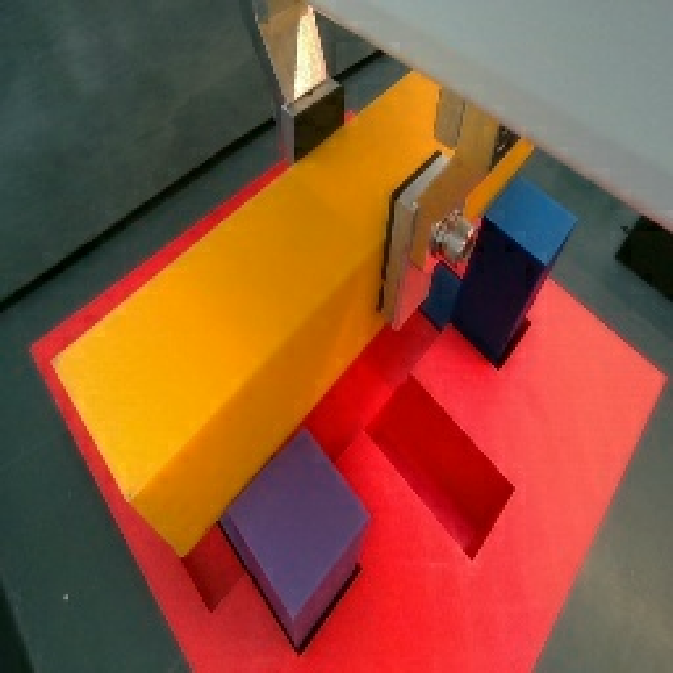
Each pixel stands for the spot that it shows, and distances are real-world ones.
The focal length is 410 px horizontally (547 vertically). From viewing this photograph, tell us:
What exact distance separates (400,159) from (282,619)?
11.6 centimetres

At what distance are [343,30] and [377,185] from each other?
13.11 inches

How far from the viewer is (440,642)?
155 mm

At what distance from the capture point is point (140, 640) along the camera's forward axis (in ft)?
0.64

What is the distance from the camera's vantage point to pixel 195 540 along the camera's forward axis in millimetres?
112

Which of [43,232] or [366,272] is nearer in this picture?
[366,272]

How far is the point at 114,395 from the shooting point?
0.298ft

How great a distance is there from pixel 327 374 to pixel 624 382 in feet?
0.56

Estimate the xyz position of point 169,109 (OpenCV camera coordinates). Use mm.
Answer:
(-125, -136, 321)

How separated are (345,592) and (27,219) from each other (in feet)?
0.91

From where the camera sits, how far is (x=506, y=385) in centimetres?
20.4

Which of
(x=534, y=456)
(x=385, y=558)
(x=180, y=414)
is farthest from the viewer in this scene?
(x=534, y=456)

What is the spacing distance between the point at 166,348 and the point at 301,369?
0.114ft

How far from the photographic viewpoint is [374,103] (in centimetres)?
14.8

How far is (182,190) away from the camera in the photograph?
33.3 centimetres

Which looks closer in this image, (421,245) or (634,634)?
(421,245)

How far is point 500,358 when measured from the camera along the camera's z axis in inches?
8.69

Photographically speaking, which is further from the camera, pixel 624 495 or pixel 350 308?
pixel 624 495

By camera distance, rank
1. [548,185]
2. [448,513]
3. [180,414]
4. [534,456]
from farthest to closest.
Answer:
[548,185] → [448,513] → [534,456] → [180,414]

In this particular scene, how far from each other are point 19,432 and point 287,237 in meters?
0.22

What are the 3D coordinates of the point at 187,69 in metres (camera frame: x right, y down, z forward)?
(-0.112, -0.161, 0.326)

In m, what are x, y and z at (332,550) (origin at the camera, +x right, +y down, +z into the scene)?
(0.001, 0.043, 0.112)

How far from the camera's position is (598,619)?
20.8cm
